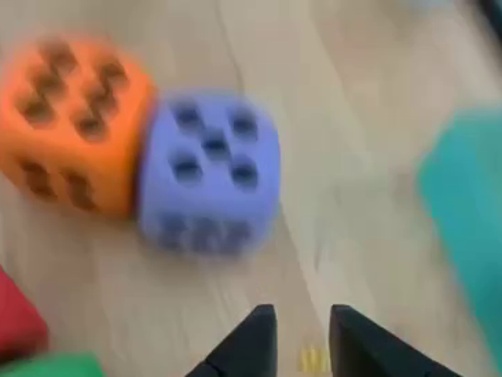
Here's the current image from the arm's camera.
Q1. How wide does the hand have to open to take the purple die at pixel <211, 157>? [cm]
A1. ~7.9 cm.

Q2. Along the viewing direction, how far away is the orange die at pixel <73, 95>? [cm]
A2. ~24.1 cm.

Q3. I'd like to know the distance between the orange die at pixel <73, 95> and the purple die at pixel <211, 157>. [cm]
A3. ~8.1 cm.

